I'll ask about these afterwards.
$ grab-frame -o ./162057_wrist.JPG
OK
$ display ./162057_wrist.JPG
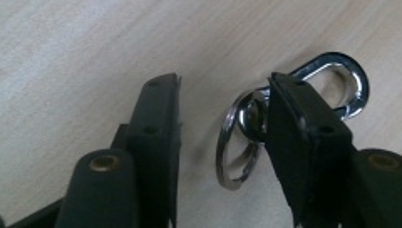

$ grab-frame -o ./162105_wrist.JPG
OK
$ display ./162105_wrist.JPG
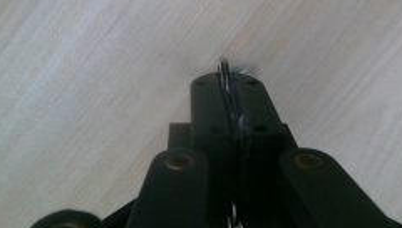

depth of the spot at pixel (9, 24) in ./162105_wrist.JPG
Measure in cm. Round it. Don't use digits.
Fifteen centimetres
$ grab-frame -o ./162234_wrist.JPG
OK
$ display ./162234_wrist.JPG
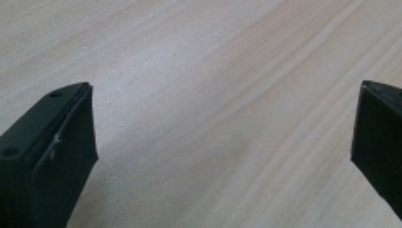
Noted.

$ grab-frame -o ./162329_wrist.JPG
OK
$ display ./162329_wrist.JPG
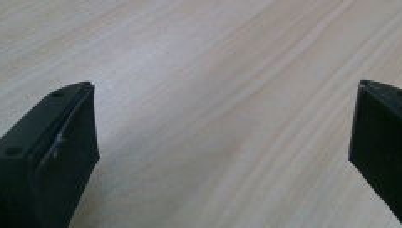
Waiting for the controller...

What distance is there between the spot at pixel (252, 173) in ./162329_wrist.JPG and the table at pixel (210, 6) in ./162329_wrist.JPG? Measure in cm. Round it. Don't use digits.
Eight centimetres
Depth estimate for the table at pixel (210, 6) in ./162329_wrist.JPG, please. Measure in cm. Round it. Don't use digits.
Sixteen centimetres
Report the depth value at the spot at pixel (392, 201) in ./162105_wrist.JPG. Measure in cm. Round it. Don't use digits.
Eighteen centimetres
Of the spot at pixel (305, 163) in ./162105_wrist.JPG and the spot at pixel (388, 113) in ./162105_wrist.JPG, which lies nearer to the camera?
The spot at pixel (305, 163) in ./162105_wrist.JPG
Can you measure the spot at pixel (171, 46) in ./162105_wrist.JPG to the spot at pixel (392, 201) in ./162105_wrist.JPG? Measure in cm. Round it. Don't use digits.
Thirteen centimetres
